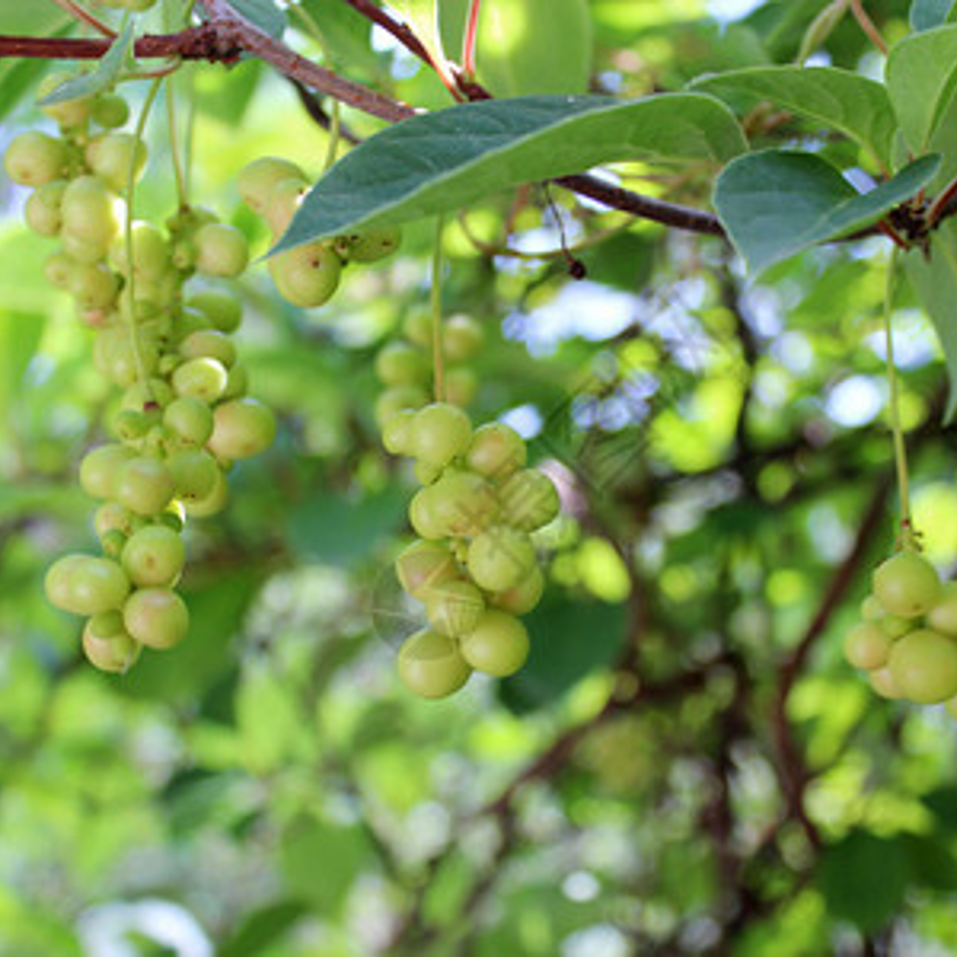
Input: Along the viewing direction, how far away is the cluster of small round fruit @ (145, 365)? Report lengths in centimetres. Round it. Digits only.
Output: 23
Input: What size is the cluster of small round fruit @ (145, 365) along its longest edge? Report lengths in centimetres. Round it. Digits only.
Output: 6
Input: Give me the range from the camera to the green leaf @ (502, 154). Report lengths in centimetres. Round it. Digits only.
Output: 20
